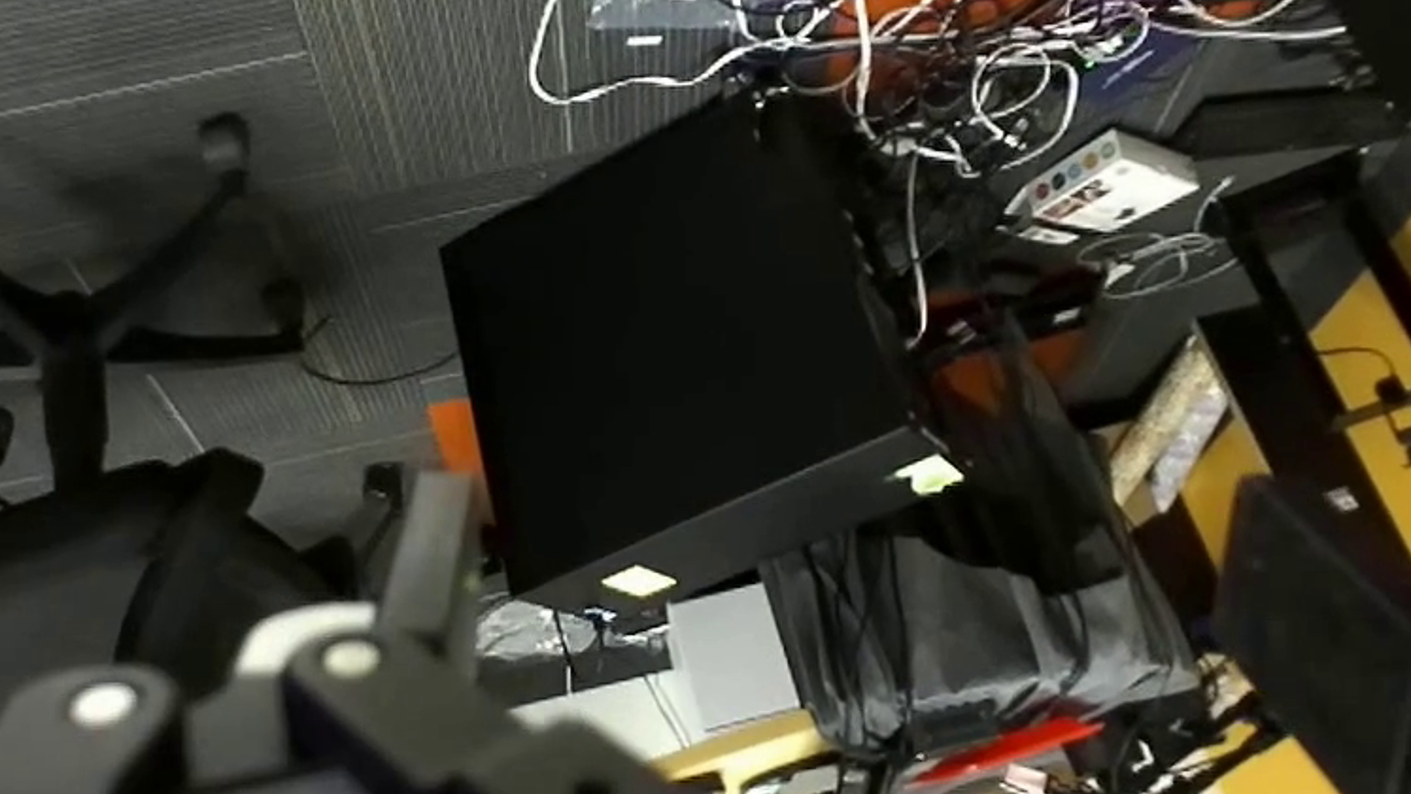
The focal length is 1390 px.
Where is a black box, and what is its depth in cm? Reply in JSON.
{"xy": [703, 424], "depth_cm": 162.6}
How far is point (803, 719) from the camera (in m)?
1.723
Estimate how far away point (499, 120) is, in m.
1.713
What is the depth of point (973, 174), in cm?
192.2
